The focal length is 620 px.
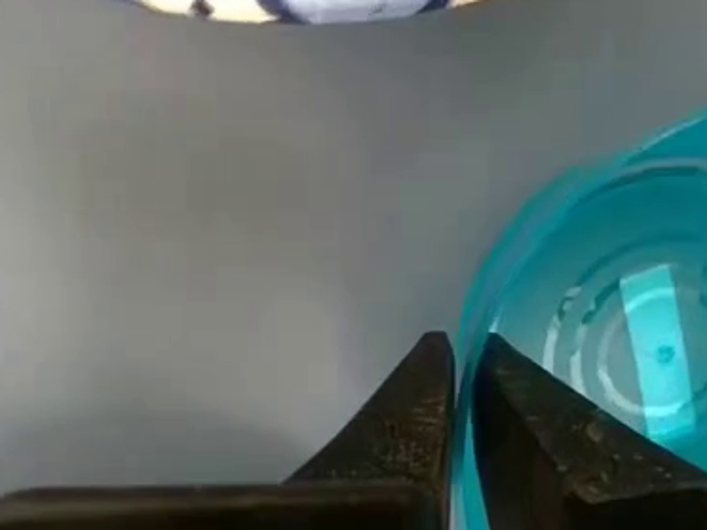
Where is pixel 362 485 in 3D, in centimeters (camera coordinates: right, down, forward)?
(0.1, 1.3, 3.6)

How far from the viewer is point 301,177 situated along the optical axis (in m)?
0.135

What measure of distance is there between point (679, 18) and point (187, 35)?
0.107 meters

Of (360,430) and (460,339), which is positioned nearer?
(360,430)

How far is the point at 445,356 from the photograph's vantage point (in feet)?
0.309

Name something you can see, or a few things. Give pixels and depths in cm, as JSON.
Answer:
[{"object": "teal bowl", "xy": [704, 308], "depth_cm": 13.4}]

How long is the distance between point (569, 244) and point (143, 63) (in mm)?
96

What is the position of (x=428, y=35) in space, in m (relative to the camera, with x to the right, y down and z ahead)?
(0.016, -0.049, 0.130)

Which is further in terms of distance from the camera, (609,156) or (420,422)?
(609,156)

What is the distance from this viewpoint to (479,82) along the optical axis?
0.133 m

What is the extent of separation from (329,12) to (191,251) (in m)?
0.067

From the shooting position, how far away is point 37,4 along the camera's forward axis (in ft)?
0.409

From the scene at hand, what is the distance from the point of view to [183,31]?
0.127 m

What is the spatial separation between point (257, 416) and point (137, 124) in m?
0.070

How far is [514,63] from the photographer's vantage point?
0.433 feet

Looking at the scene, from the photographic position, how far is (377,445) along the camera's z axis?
0.066 metres

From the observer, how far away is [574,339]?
13.5 centimetres

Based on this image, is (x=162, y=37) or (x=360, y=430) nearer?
(x=360, y=430)
